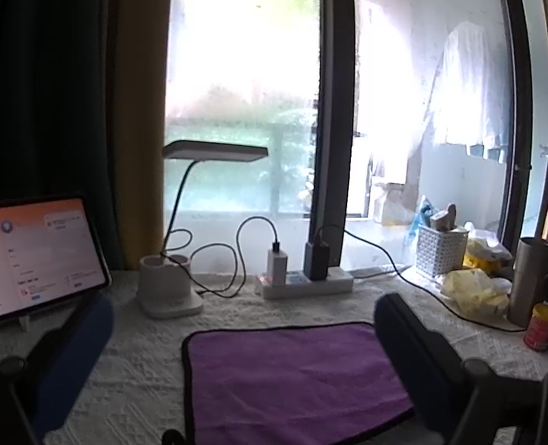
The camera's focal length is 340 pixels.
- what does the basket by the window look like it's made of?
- Woven plastic, by the look of it
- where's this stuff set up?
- It's on a cloth-covered table in front of a window.
- How long would a straight line from the towel at (292, 376) to the tabletop at (111, 431) be, in cm? No need to be exact. Tell me briefly.
- ~22 cm
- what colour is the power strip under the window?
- White
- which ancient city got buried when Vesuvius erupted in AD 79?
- Pompeii was buried by that eruption, along with nearby Herculaneum.
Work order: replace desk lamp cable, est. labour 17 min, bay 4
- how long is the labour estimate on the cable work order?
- The labour estimate is 17 minutes.
- how far away is the tabletop at (111, 431) from the camera in this shot
Give it in cm. No need to be exact. Answer in a sentence.
- The tabletop at (111, 431) sits about 26 cm away.
